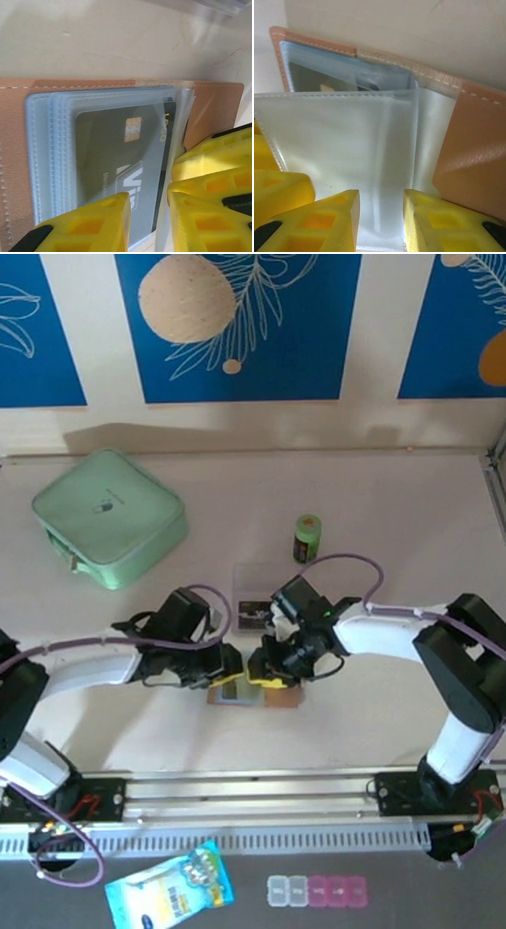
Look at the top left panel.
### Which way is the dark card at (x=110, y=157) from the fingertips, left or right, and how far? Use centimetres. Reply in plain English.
The lateral shift required before the jaws line up with the dark card at (x=110, y=157) is 1.7 cm left.

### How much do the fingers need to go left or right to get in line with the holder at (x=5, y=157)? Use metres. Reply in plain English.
The horizontal offset in the image from the tool tip to the holder at (x=5, y=157) is 0.049 m left.

